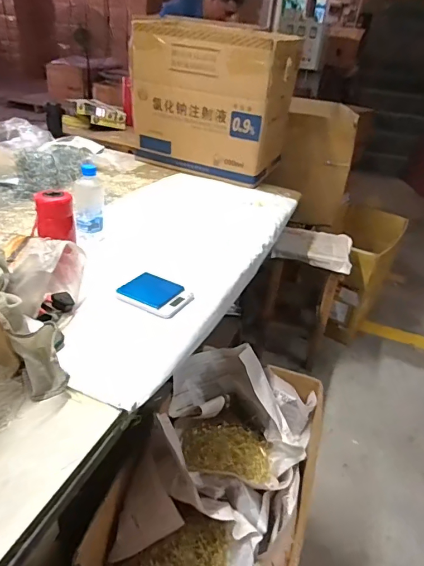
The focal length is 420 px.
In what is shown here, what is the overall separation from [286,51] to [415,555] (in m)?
1.57

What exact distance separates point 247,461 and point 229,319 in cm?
73.1

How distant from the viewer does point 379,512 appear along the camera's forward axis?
49.46 inches

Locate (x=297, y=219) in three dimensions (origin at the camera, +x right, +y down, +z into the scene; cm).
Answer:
(40.7, -30.4, 200.9)

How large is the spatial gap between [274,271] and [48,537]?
115.4cm

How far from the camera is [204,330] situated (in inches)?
30.42

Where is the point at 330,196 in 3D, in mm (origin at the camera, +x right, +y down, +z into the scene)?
(546, -400, 1946)

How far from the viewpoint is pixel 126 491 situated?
78.7 centimetres

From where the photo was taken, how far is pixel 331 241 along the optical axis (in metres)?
1.66

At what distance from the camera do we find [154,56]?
148.3 cm

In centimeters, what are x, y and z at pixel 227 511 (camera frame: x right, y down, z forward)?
(2.8, 41.5, 76.8)

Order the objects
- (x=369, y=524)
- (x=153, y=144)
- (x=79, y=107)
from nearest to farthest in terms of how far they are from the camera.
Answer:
(x=369, y=524)
(x=153, y=144)
(x=79, y=107)

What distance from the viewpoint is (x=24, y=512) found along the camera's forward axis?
445 mm

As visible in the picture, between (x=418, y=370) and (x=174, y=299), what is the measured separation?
145.0 centimetres

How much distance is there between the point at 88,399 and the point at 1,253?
287 millimetres

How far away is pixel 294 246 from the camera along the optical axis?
64.13 inches

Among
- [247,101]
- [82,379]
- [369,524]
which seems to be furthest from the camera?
[247,101]

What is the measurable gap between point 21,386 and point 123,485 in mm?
310

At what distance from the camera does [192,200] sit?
140.9 cm

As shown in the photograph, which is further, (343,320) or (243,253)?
(343,320)

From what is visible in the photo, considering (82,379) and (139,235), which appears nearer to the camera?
(82,379)

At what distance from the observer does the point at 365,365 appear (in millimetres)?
1889

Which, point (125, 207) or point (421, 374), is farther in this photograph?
point (421, 374)
